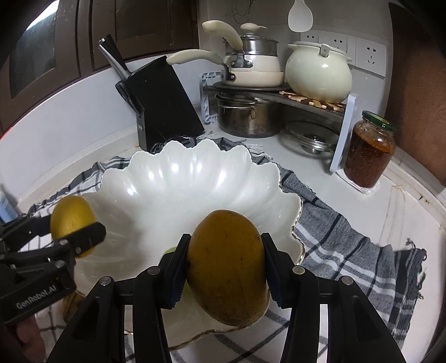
<question>How much distance separates the camera from the mango @ (227,268)? Round it. Write numbers in words.</question>
<answer>eight centimetres</answer>
<question>How much distance separates the camera from the spot at (142,230)? Round it. Write numbers in words.</question>
<answer>twenty-two centimetres</answer>
<question>How much distance separates the camera from the spot at (176,165)? Round it. Write numbers in words.</question>
<answer>twenty-eight centimetres</answer>
<question>How much distance separates the camera from the counter @ (363,201)? Round it. Write numbers in words.</question>
<answer>twenty-five centimetres</answer>
<question>How much distance separates the camera from the spot at (279,202)? Round it. Write numbers in words.</question>
<answer>nineteen centimetres</answer>
<question>How much distance separates the camera from the spot at (170,135)? Round it. Write numbers in words.</question>
<answer>thirty-nine centimetres</answer>
<question>how far away is the spot at (88,269) from the camera in this shot
Round it. Write numbers in words.</question>
<answer>fourteen centimetres</answer>
